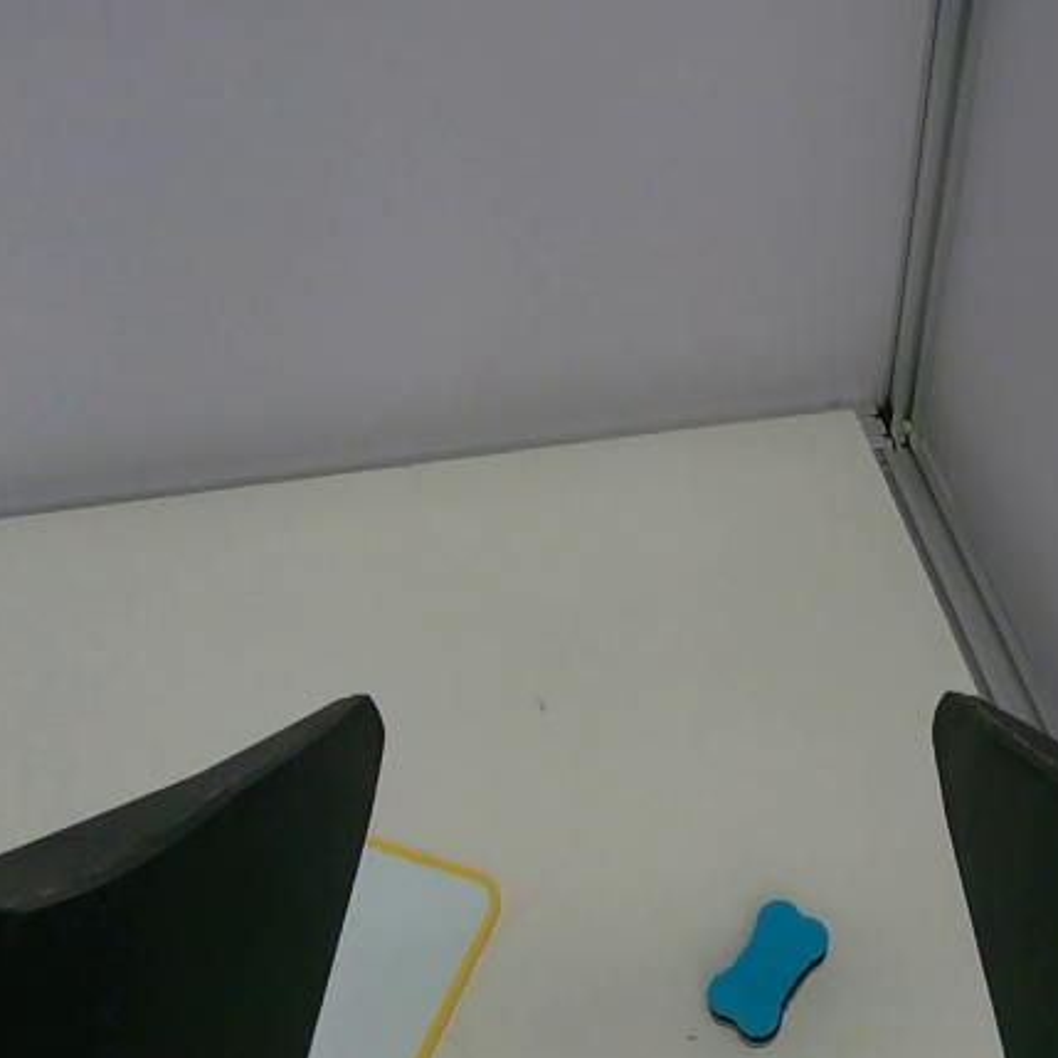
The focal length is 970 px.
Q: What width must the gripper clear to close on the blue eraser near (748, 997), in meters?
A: About 0.033 m.
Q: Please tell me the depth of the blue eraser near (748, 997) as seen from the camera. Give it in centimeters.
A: About 49.6 cm.
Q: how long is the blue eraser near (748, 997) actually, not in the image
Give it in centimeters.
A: Estimated 7.0 cm.
